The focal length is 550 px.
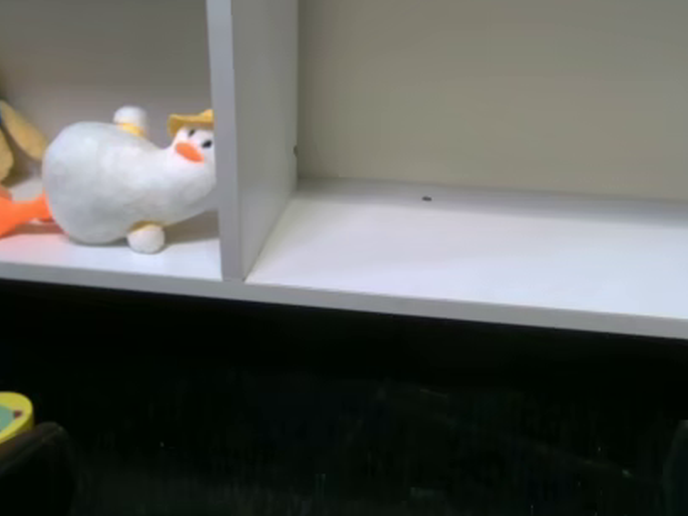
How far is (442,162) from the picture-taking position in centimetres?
48.6

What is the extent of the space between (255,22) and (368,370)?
235 mm

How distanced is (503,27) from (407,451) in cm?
32.6

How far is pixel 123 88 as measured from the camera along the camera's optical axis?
445mm

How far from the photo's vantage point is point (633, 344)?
1.399 feet

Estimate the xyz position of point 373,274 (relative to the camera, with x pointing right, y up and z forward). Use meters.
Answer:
(0.018, -0.010, 0.334)

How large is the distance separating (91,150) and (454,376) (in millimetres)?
277

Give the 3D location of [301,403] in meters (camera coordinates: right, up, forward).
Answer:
(-0.028, -0.095, 0.358)

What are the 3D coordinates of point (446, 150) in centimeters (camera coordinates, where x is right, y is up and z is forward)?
(8.8, 9.2, 48.1)

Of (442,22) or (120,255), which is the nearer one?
(120,255)

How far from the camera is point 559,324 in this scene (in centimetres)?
31.0

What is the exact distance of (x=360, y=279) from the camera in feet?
1.077

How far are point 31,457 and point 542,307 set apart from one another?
27.6 cm

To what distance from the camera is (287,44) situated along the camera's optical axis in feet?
1.293

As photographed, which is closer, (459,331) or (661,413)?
(661,413)

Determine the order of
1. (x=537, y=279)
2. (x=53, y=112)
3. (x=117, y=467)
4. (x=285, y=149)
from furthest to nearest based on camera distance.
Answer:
(x=53, y=112) > (x=285, y=149) > (x=537, y=279) > (x=117, y=467)

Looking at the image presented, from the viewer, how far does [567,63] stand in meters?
0.443

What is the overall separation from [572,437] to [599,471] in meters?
0.027

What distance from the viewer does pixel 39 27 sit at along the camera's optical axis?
1.409 ft

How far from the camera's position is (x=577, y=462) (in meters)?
0.321

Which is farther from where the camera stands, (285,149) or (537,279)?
(285,149)

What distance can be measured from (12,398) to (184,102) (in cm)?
25.3

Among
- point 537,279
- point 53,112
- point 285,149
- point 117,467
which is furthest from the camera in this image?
point 53,112
